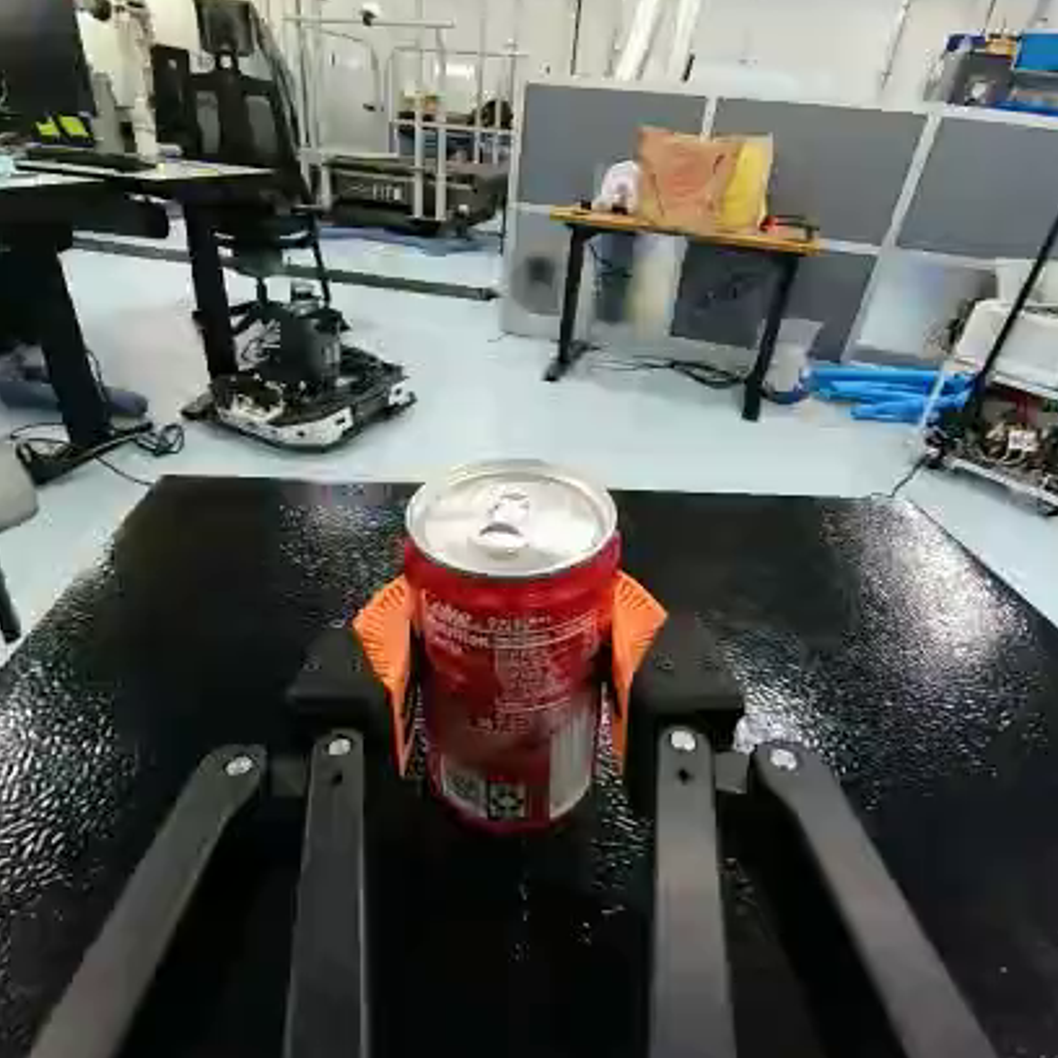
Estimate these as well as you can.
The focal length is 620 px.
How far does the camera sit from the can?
Approximately 15.6 centimeters
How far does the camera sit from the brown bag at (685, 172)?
Approximately 213.9 centimeters
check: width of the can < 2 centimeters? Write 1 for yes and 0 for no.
0
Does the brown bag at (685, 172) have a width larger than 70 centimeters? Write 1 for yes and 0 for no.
0
